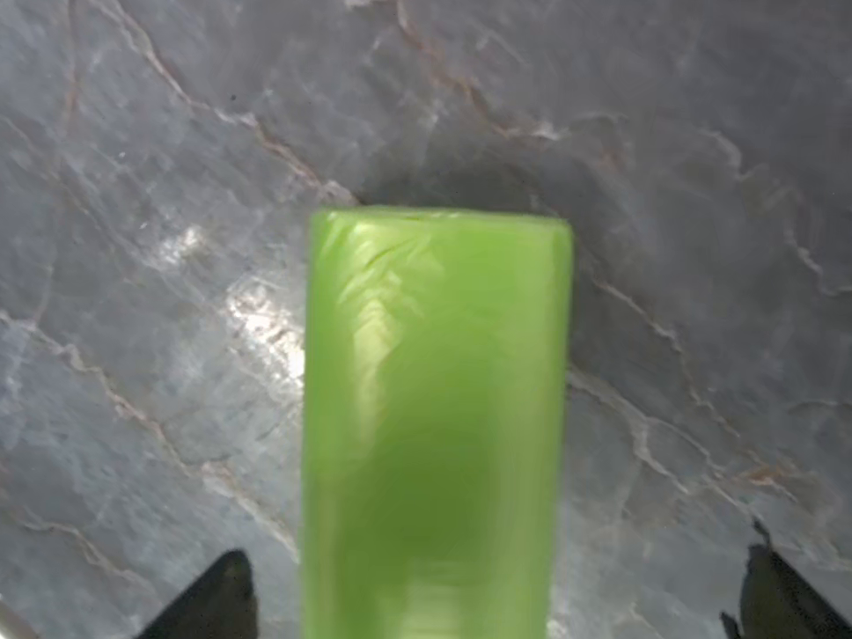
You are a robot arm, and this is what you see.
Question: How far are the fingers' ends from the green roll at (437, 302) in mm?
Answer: The gap from the gripper tips to the green roll is around 45 mm.

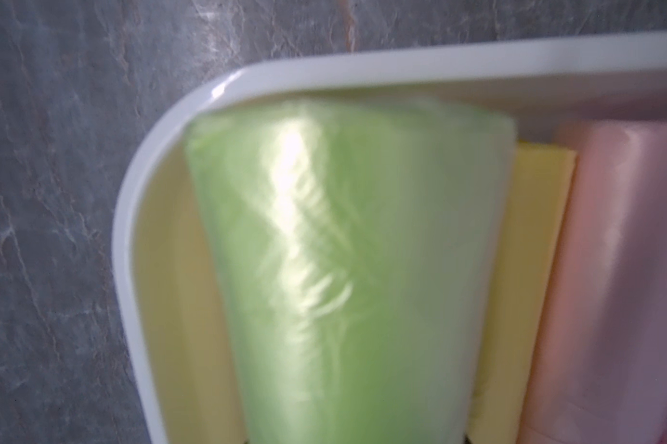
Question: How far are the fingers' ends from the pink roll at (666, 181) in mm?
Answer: The gap from the gripper tips to the pink roll at (666, 181) is around 100 mm.

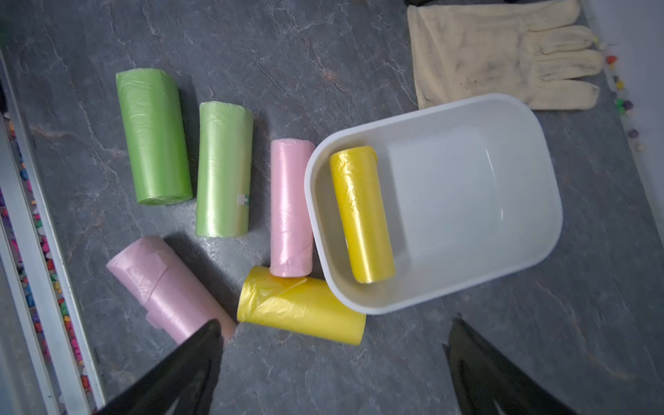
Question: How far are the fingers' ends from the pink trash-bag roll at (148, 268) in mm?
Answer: The gap from the gripper tips to the pink trash-bag roll at (148, 268) is around 214 mm.

